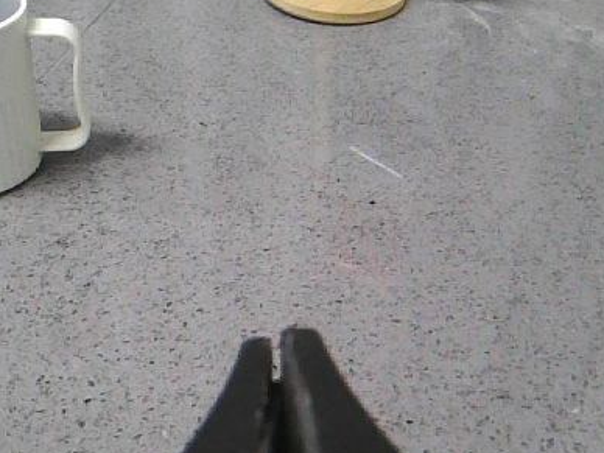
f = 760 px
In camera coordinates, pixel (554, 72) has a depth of 56.8 cm.
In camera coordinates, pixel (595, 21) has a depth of 64.5 cm.
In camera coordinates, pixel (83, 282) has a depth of 36.7 cm.
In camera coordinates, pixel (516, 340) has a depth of 35.9 cm.
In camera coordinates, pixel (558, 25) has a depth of 63.2 cm.
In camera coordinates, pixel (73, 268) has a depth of 37.4 cm.
